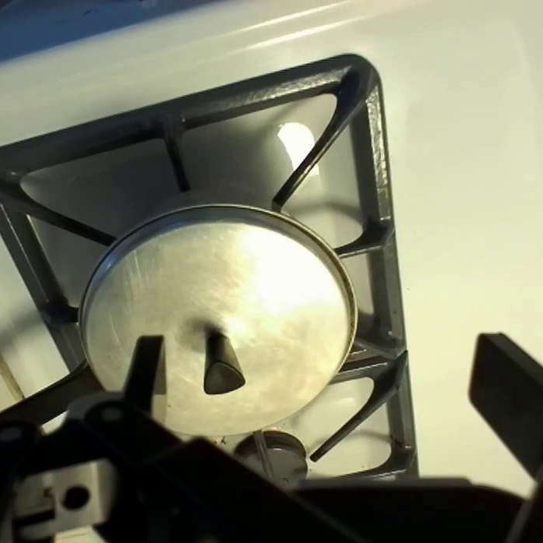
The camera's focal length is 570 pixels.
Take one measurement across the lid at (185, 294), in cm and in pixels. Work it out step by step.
True size ≈ 15.2 cm
Edges: (111, 247), (325, 384)
Size in pixels = √((325 − 111)² + (384 − 247)²) = 254 px
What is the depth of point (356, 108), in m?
0.352
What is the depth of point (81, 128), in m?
0.360
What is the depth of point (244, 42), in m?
0.337
